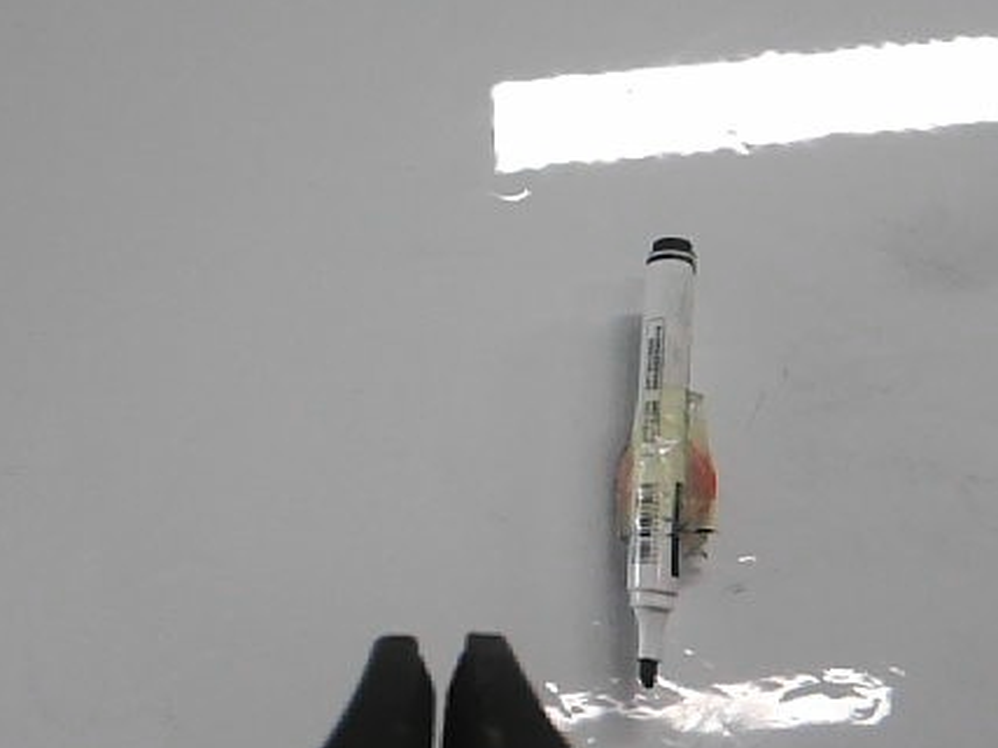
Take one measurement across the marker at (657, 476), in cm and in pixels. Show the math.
Physical size ≈ 13.6 cm
Opposite edges: (648, 686), (668, 239)
Size in the image = √((668 - 648)² + (686 - 239)²) = 447 px
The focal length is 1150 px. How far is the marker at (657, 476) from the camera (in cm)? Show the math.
Depth = focal length × physical size / size in the image = 1150 × 13.6 / 447 = 35.0 cm
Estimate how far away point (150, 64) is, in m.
0.41
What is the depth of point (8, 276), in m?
0.39
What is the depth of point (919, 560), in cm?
35.2
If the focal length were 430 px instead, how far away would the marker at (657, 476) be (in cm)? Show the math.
Depth = focal length × physical size / size in the image = 430 × 13.6 / 447 = 13.1 cm
